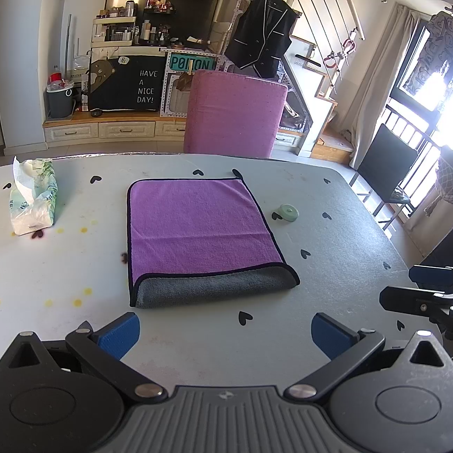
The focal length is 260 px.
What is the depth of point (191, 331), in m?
0.389
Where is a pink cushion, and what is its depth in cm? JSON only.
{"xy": [235, 112], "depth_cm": 179.2}
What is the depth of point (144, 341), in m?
0.361
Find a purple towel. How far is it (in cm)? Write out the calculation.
Pixel: (201, 241)
Endpoints: (128, 244), (273, 237)
Size in pixels = √((273 − 128)² + (244 − 237)²) = 145 px
Actual size ≈ 29.7 cm
Distance = focal length × actual size / size in pixels = 260 × 29.7 / 145 = 53.3 cm
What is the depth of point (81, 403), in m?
0.050
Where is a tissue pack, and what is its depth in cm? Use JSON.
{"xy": [35, 187], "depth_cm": 41.1}
